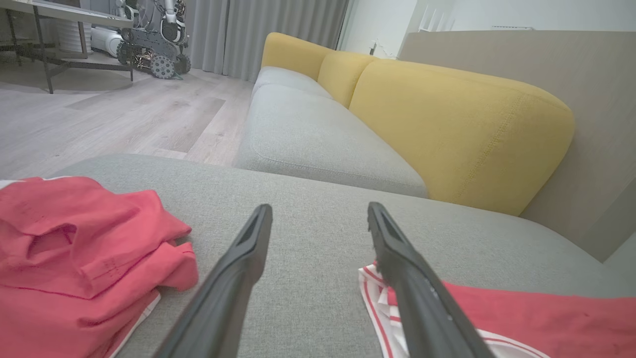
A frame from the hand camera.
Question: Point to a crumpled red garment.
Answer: (74, 248)

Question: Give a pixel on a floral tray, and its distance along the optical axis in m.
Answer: I can't answer that: there isn't a floral tray in the photo.

